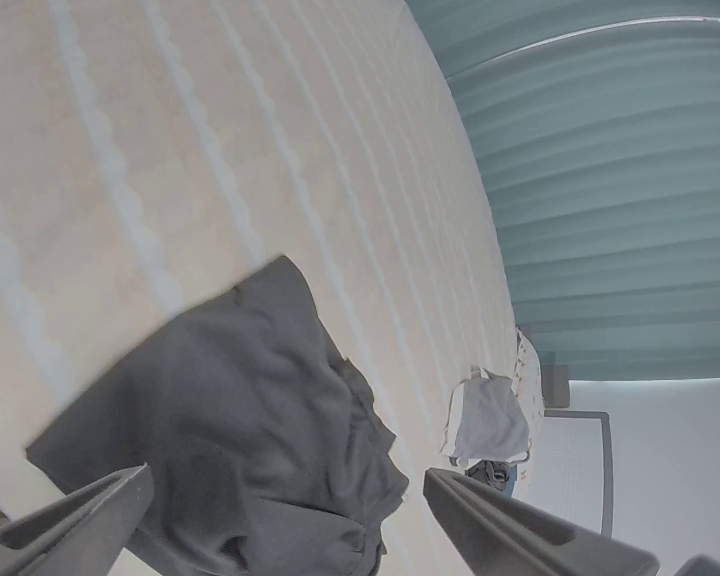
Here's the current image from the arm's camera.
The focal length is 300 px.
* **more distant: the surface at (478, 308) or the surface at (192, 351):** the surface at (478, 308)
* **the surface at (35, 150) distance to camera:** 9.2 cm
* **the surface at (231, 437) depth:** 15.6 cm
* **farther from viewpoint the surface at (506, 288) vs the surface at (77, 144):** the surface at (506, 288)
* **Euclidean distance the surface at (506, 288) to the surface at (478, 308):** 58.4 cm
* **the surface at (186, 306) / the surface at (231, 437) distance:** 8.6 cm
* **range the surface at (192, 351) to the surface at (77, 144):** 14.1 cm
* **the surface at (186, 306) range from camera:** 15.7 cm
